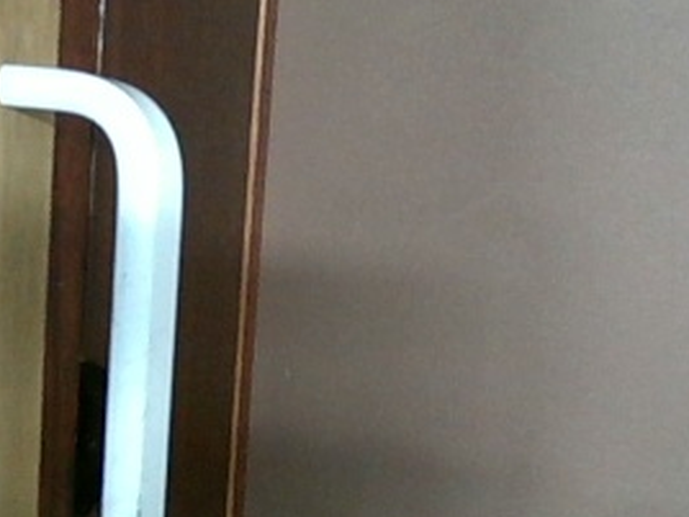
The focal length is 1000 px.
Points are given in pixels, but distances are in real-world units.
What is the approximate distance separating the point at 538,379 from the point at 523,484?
35 mm

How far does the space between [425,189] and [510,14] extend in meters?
0.061

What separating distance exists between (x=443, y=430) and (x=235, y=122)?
119 millimetres

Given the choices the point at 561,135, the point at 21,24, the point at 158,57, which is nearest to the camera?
the point at 21,24

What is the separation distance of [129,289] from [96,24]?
2.80 inches

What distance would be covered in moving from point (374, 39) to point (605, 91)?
2.96 inches

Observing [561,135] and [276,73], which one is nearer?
[561,135]

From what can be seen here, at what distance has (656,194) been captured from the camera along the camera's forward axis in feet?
0.988

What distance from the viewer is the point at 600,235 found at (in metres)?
0.307

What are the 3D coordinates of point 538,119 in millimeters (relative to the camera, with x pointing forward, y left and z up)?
(309, -61, 43)

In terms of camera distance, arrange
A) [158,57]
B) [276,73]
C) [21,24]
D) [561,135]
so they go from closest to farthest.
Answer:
1. [21,24]
2. [158,57]
3. [561,135]
4. [276,73]

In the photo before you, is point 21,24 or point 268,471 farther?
point 268,471

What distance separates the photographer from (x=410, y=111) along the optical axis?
32.0 cm

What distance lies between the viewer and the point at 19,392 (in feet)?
0.648

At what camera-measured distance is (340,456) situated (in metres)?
0.335

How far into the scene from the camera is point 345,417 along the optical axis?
0.333 meters

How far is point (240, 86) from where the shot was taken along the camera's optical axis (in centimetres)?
30.7

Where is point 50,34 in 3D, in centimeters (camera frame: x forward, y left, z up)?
(19.6, 5.6, 4.3)

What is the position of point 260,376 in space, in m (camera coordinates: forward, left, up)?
(0.340, 0.028, -0.040)

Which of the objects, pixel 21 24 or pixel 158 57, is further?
pixel 158 57

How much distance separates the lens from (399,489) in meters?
0.330

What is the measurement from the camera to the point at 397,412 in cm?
32.8

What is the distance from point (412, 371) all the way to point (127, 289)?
0.161 m
